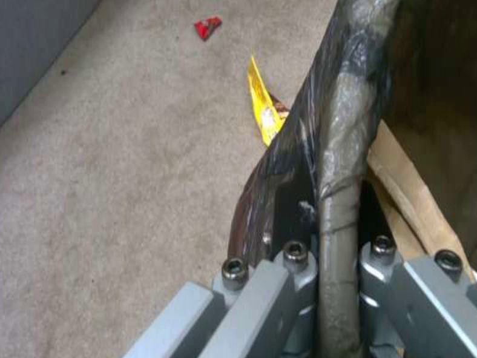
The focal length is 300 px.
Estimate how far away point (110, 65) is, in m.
0.63
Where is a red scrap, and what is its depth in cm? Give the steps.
Pixel: (205, 26)
Endpoints: (198, 33), (215, 17)
Span in the image = √((215 - 198)² + (33 - 17)²) = 23 px
Real span ≈ 5.8 cm
Depth = focal length · real span / span in the image = 300 · 5.8 / 23 = 75.7 cm
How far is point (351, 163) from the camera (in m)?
0.10
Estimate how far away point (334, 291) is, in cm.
8.9
